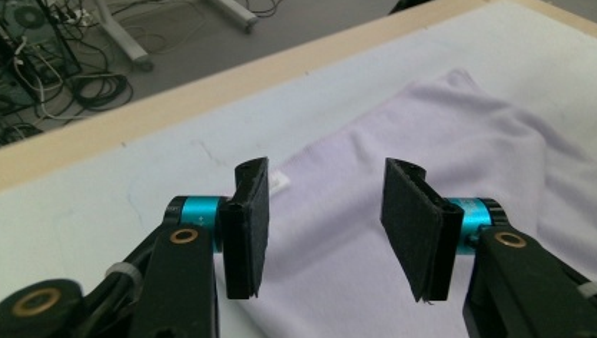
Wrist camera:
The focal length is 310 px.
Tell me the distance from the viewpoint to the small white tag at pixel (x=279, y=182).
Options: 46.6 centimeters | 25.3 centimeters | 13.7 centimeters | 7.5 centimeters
25.3 centimeters
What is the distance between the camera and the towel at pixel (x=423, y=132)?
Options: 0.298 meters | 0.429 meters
0.298 meters
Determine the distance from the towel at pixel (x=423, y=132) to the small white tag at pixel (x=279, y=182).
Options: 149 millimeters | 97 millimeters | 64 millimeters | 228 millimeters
149 millimeters
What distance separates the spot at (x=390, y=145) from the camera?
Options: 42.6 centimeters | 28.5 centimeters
28.5 centimeters
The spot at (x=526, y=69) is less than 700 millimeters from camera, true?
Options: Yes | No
Yes
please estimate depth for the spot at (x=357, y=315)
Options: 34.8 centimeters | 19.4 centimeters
19.4 centimeters
